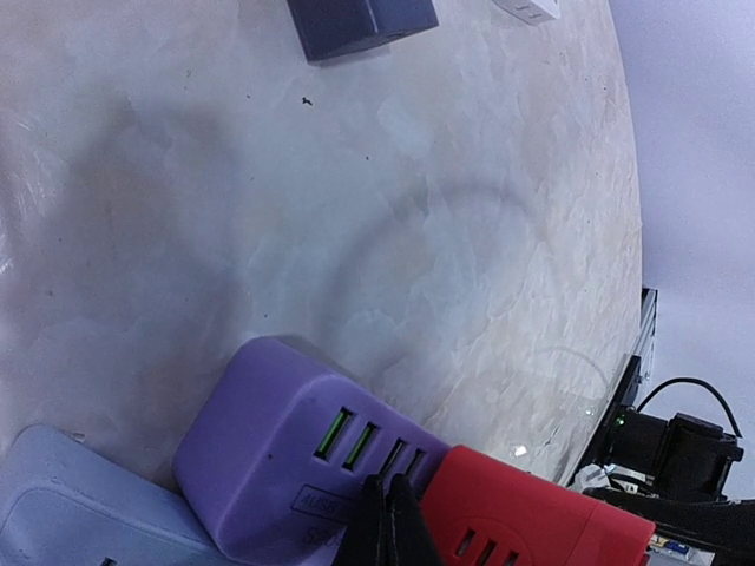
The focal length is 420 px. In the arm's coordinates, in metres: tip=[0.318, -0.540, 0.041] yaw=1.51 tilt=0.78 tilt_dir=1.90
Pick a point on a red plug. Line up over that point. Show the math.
Red plug: at (531, 525)
Spot straight below the gripper: (305, 436)
Offset right in the picture ≈ 0.018 m
Offset up in the picture ≈ -0.006 m
Picture right, in the arm's axes = (cos(yaw), sin(yaw)) = (cos(1.51), sin(1.51)) = (0.061, 0.998)
Picture up, in the arm's axes = (-sin(yaw), cos(yaw)) = (-0.998, 0.061)
Move = offset right · picture right + offset up · picture up = 0.018 · (0.061, 0.998) + (-0.006) · (-0.998, 0.061) = (0.007, 0.018) m
Goal = tip + move = (0.318, -0.540) + (0.007, 0.018) = (0.325, -0.522) m
Length of the move = √(0.007² + 0.018²) = 0.019 m
Already lined up (within 0.02 m)? 0.019 < 0.02, so yes
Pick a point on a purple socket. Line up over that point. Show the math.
Purple socket: at (271, 460)
Spot straight below the gripper: (305, 436)
Offset right in the picture ≈ -0.026 m
Offset up in the picture ≈ 0.019 m (measured parallel to the ground, though from here the point appears below the landing spot)
Picture right, in the arm's axes = (cos(yaw), sin(yaw)) = (cos(1.51), sin(1.51)) = (0.061, 0.998)
Picture up, in the arm's axes = (-sin(yaw), cos(yaw)) = (-0.998, 0.061)
Move = offset right · picture right + offset up · picture up = -0.026 · (0.061, 0.998) + 0.019 · (-0.998, 0.061) = (-0.021, -0.025) m
Goal = tip + move = (0.318, -0.540) + (-0.021, -0.025) = (0.297, -0.565) m
Length of the move = √((-0.021)² + (-0.025)²) = 0.033 m
Already lined up (within 0.02 m)? 0.033 ≥ 0.02, so no
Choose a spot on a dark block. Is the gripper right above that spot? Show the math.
Dark block: at (360, 21)
Spot straight below the gripper: (305, 436)
Offset right in the picture ≈ 0.003 m
Offset up in the picture ≈ 0.110 m
Picture right, in the arm's axes = (cos(yaw), sin(yaw)) = (cos(1.51), sin(1.51)) = (0.061, 0.998)
Picture up, in the arm's axes = (-sin(yaw), cos(yaw)) = (-0.998, 0.061)
Move = offset right · picture right + offset up · picture up = 0.003 · (0.061, 0.998) + 0.110 · (-0.998, 0.061) = (-0.110, 0.010) m
Goal = tip + move = (0.318, -0.540) + (-0.110, 0.010) = (0.208, -0.530) m
Length of the move = √((-0.110)² + 0.010²) = 0.110 m
Lined up (within 0.02 m)? 0.110 ≥ 0.02, so no
